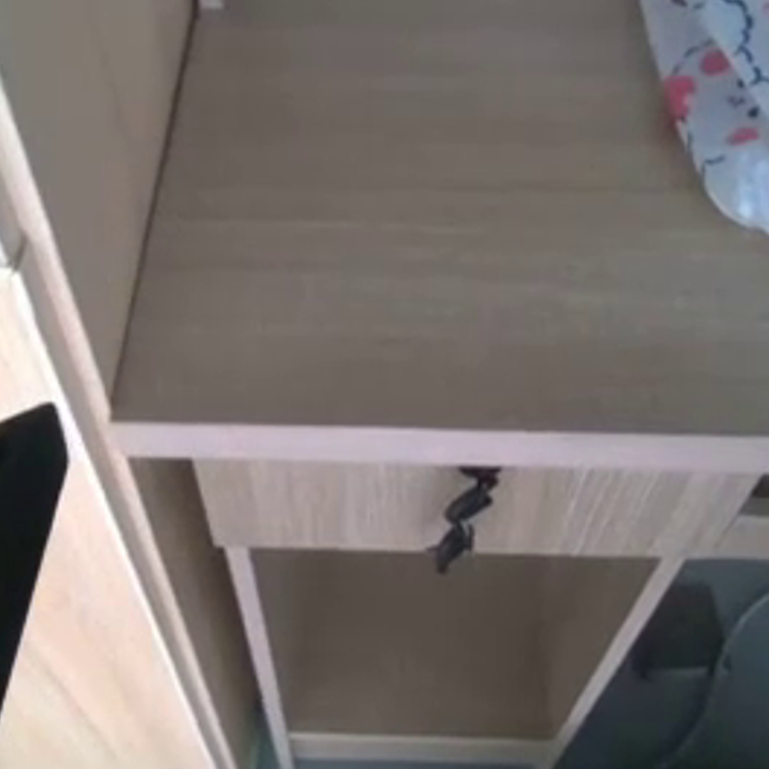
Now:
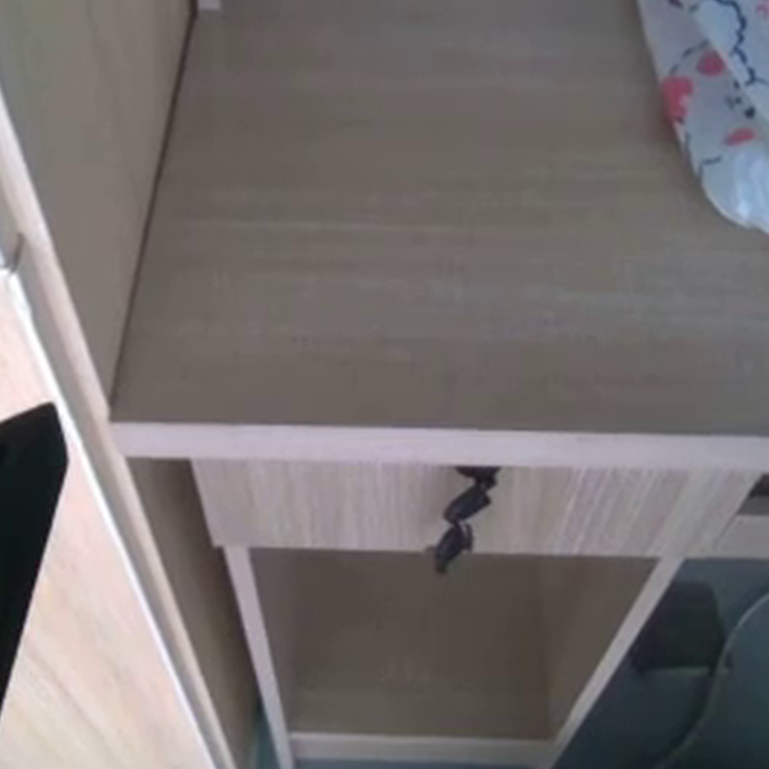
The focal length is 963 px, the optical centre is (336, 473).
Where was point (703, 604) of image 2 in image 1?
[703, 605]
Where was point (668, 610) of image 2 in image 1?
[668, 610]
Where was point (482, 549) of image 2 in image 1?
[483, 549]
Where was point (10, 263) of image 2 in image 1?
[12, 262]
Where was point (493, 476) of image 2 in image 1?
[495, 476]
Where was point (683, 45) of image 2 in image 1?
[686, 44]
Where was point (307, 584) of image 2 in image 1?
[308, 585]
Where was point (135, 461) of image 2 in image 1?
[136, 461]
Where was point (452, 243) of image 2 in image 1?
[455, 243]
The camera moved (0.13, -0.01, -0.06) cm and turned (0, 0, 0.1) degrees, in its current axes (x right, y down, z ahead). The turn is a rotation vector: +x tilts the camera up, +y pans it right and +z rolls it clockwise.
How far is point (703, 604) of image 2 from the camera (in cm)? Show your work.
Match in image 1: (703, 605)
Lens distortion: small
With the camera's turn undone = (703, 605) rotated by (0, 0, -0.1) degrees = (703, 604)
Parallax in x = 703 − 703 = 0 px, too small to triangulate
Estimated depth ≈ 112.9 cm
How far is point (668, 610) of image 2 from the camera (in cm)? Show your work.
Match in image 1: (668, 610)
Lens distortion: small
With the camera's turn undone = (668, 610) rotated by (0, 0, -0.1) degrees = (668, 609)
Parallax in y = 609 − 610 = -1 px, too small to triangulate
Estimated depth ≈ 112.7 cm
